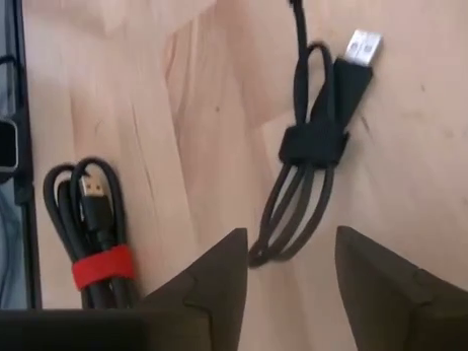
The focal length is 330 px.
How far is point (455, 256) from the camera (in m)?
0.110
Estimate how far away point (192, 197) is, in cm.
17.0
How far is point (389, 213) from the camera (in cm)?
12.2
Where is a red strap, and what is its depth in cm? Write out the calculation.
Location: (106, 265)
Edge pixels: (99, 252), (105, 279)
Apparent size = √((105 − 99)² + (279 − 252)²) = 28 px
Physical size ≈ 1.4 cm
Distance = focal length × physical size ÷ apparent size = 330 × 1.4 ÷ 28 = 16.5 cm
